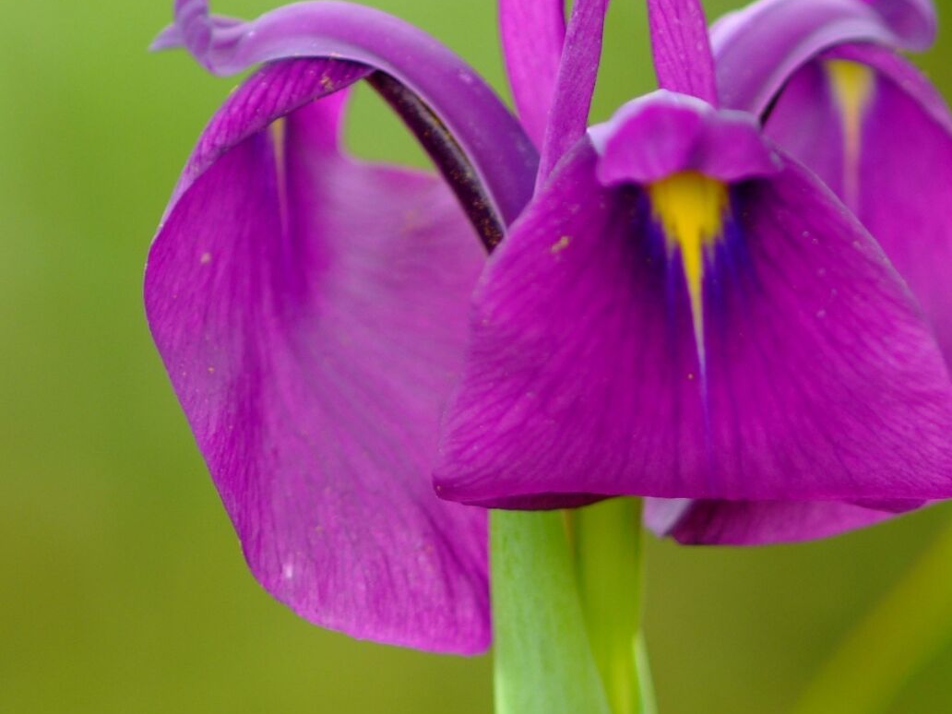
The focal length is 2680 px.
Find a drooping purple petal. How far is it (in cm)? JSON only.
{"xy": [322, 358], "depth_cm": 24.9}
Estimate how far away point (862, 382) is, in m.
0.216
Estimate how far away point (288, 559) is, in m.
0.242
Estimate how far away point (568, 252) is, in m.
0.213
